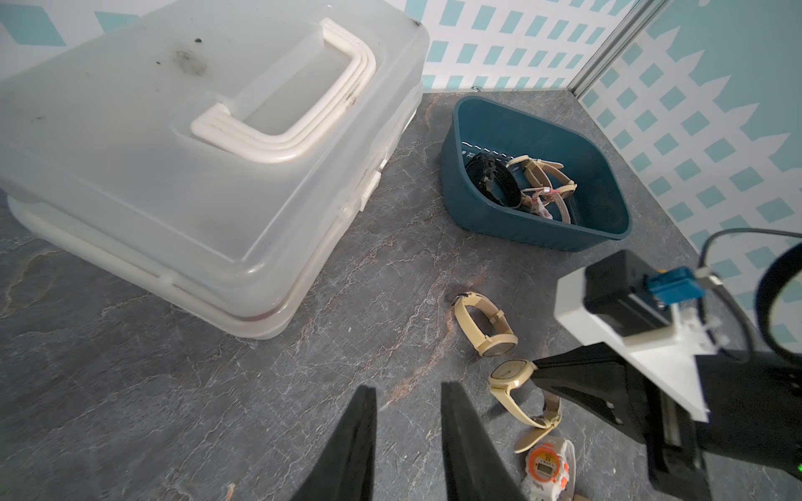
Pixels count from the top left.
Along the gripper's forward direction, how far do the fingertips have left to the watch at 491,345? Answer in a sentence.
It's 12 centimeters.

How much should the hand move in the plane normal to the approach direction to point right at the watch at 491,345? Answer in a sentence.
Move the gripper 8 centimeters to the right and 10 centimeters down.

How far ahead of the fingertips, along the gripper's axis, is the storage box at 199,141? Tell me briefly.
8 centimeters or so.

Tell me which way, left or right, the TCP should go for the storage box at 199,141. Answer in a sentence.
I'm going with left.

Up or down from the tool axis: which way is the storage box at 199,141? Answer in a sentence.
It's up in the gripper's frame.

